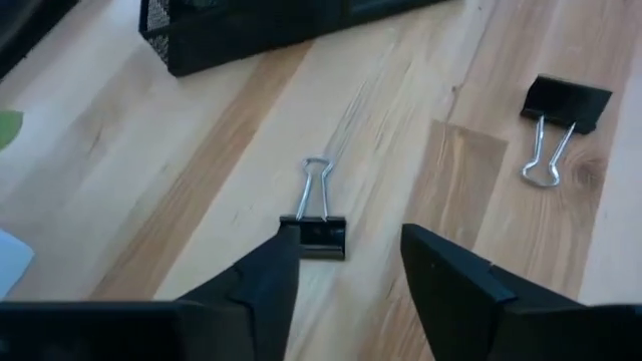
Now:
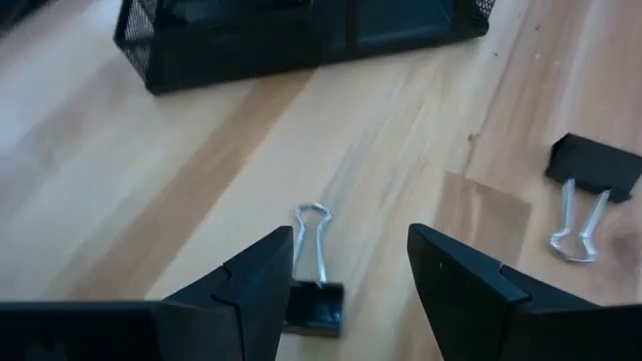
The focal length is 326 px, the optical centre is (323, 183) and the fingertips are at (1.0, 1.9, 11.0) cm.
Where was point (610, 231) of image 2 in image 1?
[576, 158]
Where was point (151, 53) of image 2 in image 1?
[169, 40]
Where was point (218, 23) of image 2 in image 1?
[223, 6]
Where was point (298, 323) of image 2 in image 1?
[308, 247]
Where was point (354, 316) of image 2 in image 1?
[356, 242]
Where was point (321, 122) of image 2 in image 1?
[321, 87]
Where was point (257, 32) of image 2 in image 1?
[259, 11]
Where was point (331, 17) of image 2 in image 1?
out of view
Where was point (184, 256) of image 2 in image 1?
[215, 207]
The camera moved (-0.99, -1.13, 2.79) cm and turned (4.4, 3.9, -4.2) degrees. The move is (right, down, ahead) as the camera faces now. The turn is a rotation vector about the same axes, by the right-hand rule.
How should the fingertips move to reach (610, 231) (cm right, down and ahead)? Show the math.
Same point in image 1: (576, 158)
Lens distortion: small
Corrected for the turn = (576, 158) rotated by (-4.4, -3.9, 4.2) degrees = (542, 201)
Parallax in x = 542 - 610 = -68 px
Pixels from centre = 542 - 323 = 219 px
Depth = (focal length · move right - pixels from centre · move ahead) / parallax = (326 · (-0.99) - 219 · 2.79) / (-68) = (-322.74 - 611.01) / (-68) = -933.75 / (-68) = 13.7 cm
Right of the camera ≈ 12.3 cm
Down from the camera ≈ 2.0 cm
From the fingertips = (right, down, depth) - fingertips = (12.3, 2.0, 13.7) - (1.0, 1.9, 11.0) = (11.3, 0.1, 2.7) cm
Between the fingers? no
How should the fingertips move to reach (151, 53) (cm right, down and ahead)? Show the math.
Same point in image 1: (169, 40)
Lens distortion: small
Corrected for the turn = (169, 40) rotated by (-4.4, -3.9, 4.2) degrees = (157, 53)
Parallax in x = 157 - 151 = 6 px, too small to triangulate
Depth by eye ≈ 18.6 cm
Right of the camera = (x - centre x) · depth / focal length = (151 - 323) · 18.6 / 326 = -9.8 cm
Down from the camera = (y - centre y) · depth / focal length = (53 - 183) · 18.6 / 326 = -7.4 cm
From the fingertips = (right, down, depth) - fingertips = (-9.8, -7.4, 18.6) - (1.0, 1.9, 11.0) = (-10.8, -9.3, 7.6) cm
Between the fingers? no
